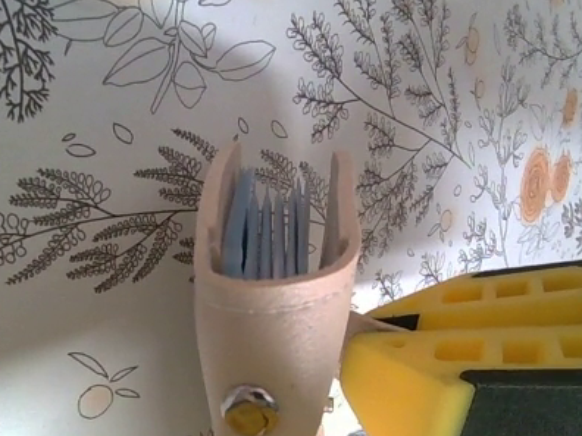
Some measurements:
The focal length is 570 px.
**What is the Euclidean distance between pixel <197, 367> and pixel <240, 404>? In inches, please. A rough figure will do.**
About 3 inches

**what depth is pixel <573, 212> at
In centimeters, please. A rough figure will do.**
About 37 centimeters

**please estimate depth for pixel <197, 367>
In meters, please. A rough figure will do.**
About 0.14 meters

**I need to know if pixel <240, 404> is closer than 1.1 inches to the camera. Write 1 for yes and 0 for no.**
0

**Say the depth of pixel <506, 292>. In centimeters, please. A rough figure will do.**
About 15 centimeters

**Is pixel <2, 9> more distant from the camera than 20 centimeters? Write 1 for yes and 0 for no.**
0

